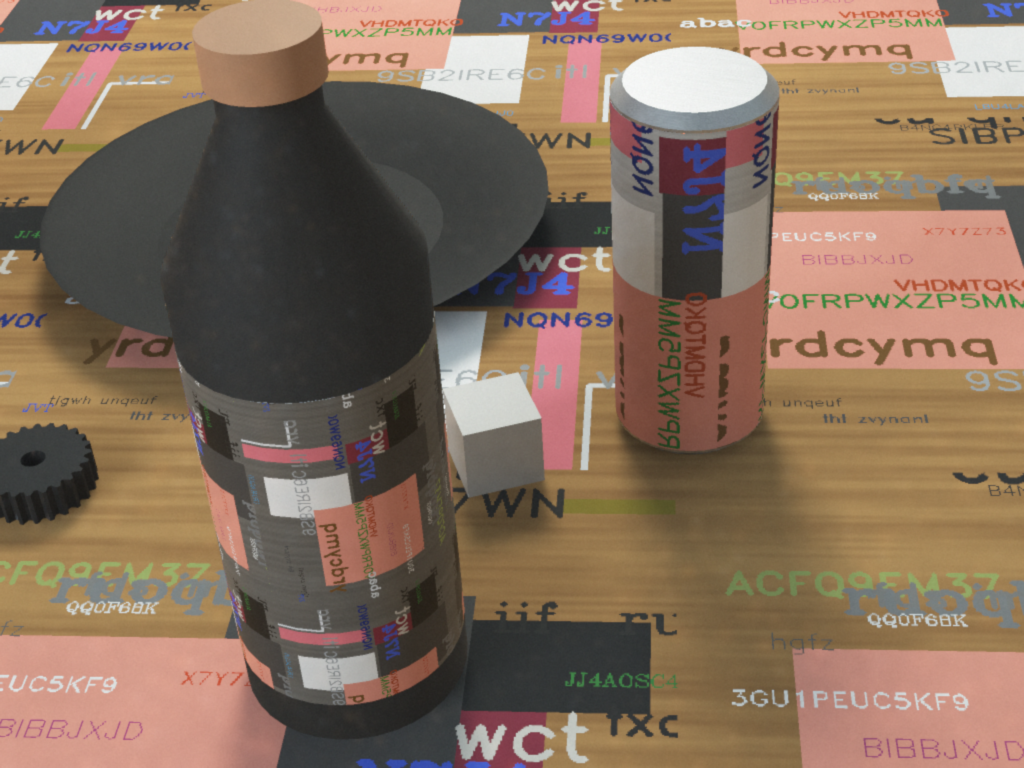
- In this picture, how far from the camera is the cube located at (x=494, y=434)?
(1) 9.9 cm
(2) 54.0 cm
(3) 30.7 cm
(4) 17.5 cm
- (2)
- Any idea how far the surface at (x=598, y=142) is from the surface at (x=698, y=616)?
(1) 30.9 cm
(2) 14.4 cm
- (1)
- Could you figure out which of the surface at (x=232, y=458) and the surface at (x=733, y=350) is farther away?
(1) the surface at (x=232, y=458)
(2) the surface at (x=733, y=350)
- (2)
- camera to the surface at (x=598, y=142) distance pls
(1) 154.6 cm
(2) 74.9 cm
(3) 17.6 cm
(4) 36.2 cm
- (2)
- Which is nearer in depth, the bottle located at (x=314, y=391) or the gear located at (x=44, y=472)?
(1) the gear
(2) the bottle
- (2)
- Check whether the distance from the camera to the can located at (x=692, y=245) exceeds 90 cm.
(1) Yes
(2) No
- (2)
